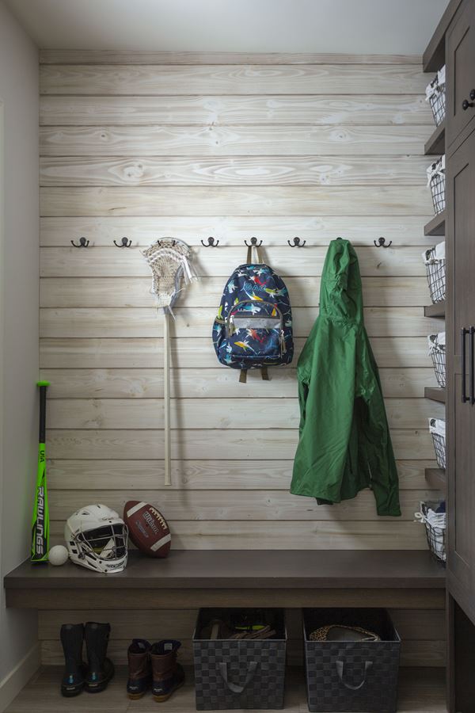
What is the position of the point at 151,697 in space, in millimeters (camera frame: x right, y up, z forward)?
(-335, -1329, 2350)

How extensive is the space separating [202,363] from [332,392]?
59 centimetres

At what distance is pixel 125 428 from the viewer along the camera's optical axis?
2.65 metres

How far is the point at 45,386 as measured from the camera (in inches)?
101

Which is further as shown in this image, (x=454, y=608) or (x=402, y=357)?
(x=402, y=357)

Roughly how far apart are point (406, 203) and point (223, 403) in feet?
3.88

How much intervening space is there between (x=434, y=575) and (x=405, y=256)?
1.31 meters

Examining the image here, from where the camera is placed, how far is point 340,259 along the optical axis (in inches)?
98.4

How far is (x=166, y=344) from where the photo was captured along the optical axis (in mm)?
2594

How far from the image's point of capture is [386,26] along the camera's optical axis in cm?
242

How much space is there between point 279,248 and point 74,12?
1.23m

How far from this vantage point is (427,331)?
8.60ft

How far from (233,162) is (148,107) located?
45 cm

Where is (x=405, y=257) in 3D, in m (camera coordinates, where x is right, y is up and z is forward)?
(0.73, 0.43, 2.63)

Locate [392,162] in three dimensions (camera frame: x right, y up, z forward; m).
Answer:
(0.68, 0.85, 2.63)

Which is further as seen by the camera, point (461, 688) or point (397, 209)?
point (397, 209)

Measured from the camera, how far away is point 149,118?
2.65 m

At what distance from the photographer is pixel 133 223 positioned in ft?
8.70

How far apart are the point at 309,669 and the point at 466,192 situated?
1801 millimetres

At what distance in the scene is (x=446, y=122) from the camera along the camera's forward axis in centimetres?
227
